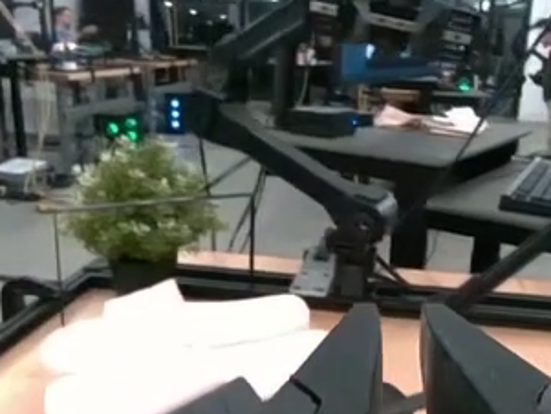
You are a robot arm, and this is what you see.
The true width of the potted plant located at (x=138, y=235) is 15.3 cm.
